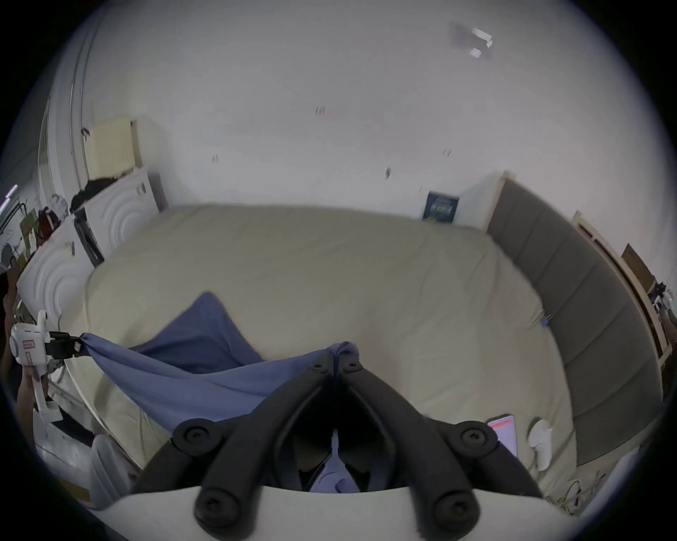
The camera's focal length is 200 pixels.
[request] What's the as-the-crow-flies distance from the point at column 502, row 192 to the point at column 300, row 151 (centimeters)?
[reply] Around 100.0 cm.
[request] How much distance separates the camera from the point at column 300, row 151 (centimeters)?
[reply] Around 87.0 cm.
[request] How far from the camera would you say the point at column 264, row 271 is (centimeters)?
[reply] Around 59.6 cm.
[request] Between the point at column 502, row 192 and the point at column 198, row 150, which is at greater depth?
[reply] The point at column 198, row 150.
